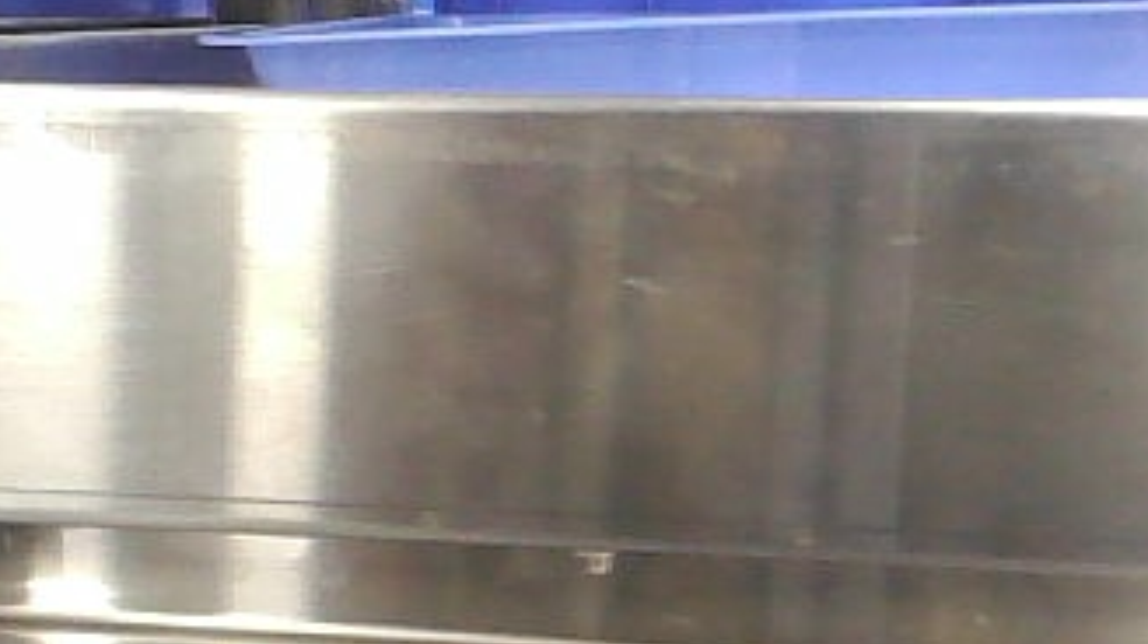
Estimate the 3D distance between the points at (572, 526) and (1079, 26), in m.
0.28
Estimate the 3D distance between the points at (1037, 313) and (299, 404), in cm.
11.2
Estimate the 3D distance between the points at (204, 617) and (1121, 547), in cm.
16.1
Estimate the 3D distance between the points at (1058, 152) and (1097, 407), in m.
0.04
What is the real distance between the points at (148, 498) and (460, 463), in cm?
5.1
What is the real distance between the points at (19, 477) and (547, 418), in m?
0.09
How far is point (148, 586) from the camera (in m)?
0.31
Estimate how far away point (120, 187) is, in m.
0.26
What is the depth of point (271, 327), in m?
0.27
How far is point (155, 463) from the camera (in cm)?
27.4
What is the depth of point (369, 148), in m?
0.26
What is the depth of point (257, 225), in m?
0.26
